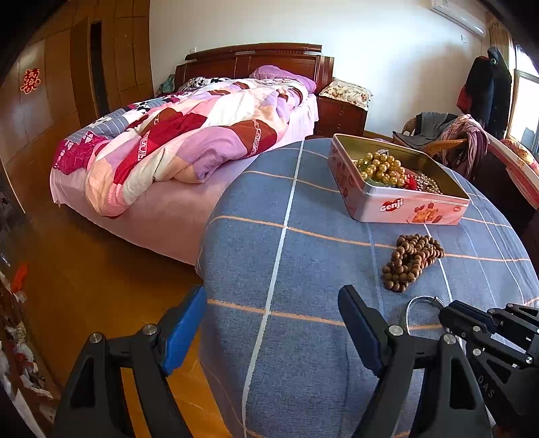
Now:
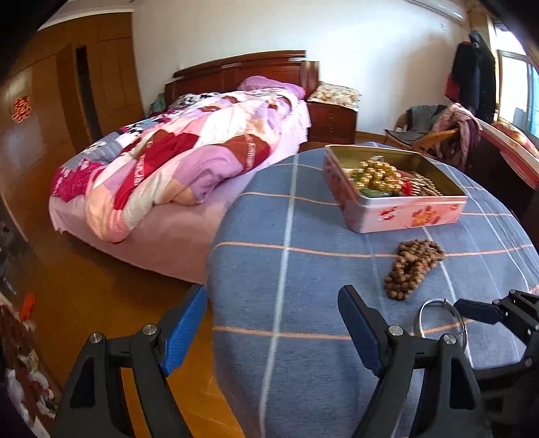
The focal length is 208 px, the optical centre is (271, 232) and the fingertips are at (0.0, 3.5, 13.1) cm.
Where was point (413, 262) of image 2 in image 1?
[412, 255]
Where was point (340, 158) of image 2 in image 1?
[347, 148]
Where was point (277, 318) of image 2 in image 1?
[269, 296]
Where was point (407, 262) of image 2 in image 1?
[406, 254]
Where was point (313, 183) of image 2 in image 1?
[317, 169]
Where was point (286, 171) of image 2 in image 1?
[291, 155]
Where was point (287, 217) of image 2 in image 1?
[288, 198]
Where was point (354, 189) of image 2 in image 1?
[358, 176]
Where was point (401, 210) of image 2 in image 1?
[403, 203]
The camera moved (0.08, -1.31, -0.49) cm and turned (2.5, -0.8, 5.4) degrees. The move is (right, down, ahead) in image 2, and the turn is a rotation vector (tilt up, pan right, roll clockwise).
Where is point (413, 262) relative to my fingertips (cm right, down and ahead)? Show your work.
Same point in image 1: (412, 255)
Lens distortion: too large to triangulate
Estimated depth ≈ 16.0 cm
Right of the camera ≈ 13.2 cm
Down from the camera ≈ 2.8 cm
From the fingertips = (right, down, depth) − fingertips = (13.2, 2.8, 16.0) − (0.0, 3.5, 13.1) = (13.2, -0.7, 2.9) cm
Is that point where the fingertips would close? no
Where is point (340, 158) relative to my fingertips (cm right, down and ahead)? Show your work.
Same point in image 1: (347, 148)
Lens distortion: too large to triangulate
Estimated depth ≈ 31.2 cm
Right of the camera ≈ 11.3 cm
Down from the camera ≈ -12.1 cm
From the fingertips = (right, down, depth) − fingertips = (11.3, -12.1, 31.2) − (0.0, 3.5, 13.1) = (11.3, -15.6, 18.1) cm
Is that point where the fingertips would close? no
